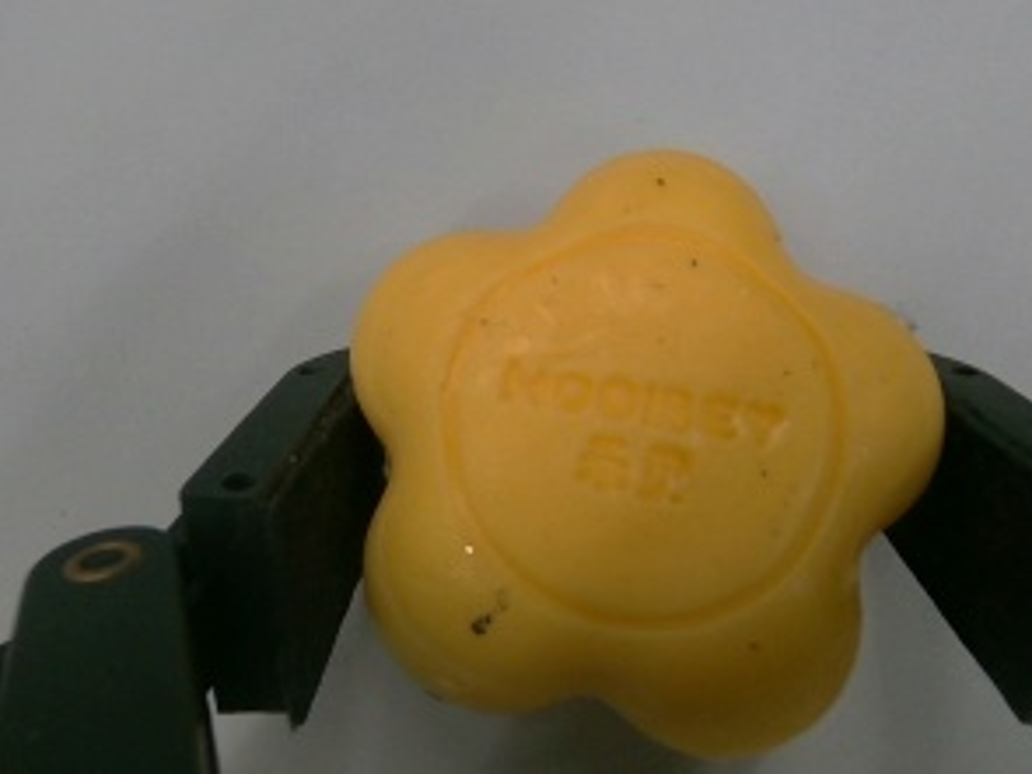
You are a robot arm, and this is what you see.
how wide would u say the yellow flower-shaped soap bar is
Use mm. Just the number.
51
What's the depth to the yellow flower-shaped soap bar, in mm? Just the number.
73
